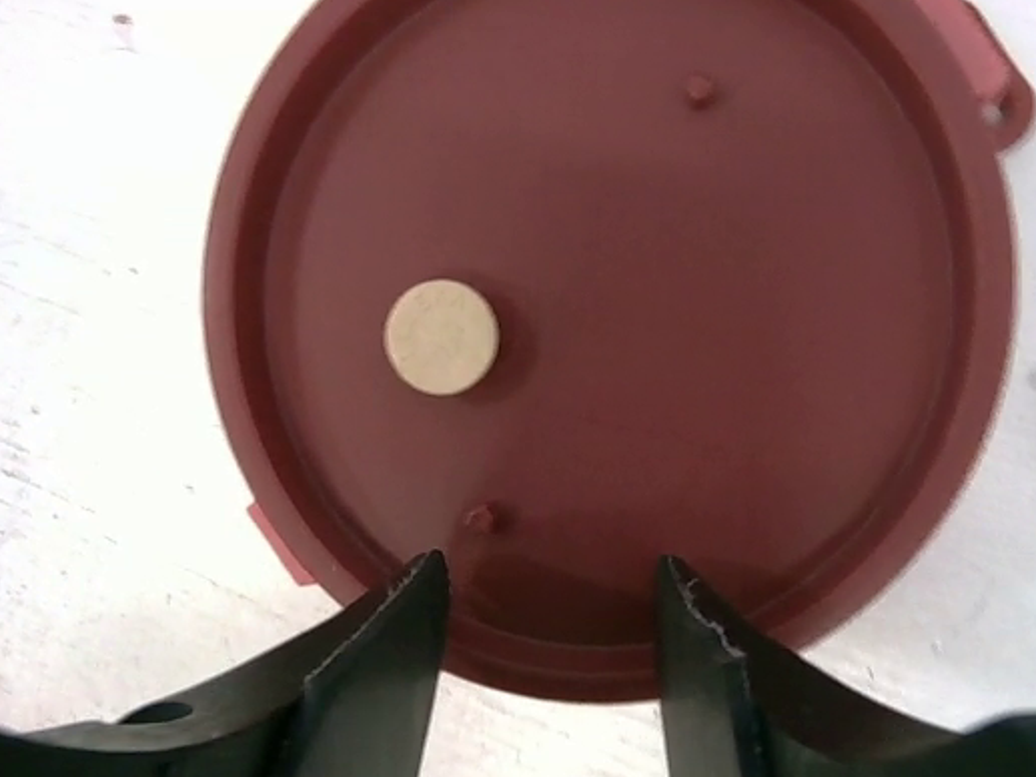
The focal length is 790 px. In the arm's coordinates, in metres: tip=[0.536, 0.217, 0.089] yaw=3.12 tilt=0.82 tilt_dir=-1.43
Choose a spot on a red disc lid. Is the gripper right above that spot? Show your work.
Red disc lid: pixel (712, 215)
Spot straight below the gripper: (551, 571)
Offset right in the picture ≈ 0.030 m
Offset up in the picture ≈ 0.067 m
Picture right, in the arm's axes = (cos(yaw), sin(yaw)) = (cos(3.12), sin(3.12)) = (-1.000, 0.022)
Picture up, in the arm's axes = (-sin(yaw), cos(yaw)) = (-0.022, -1.000)
Move = offset right × picture right + offset up × picture up = 0.030 × (-1.000, 0.022) + 0.067 × (-0.022, -1.000) = (-0.031, -0.066) m
New position = tip + move = (0.536, 0.217) + (-0.031, -0.066) = (0.505, 0.151) m
Distance to move = √((-0.031)² + (-0.066)²) = 0.073 m
Lined up (within 0.02 m)? 0.073 ≥ 0.02, so no
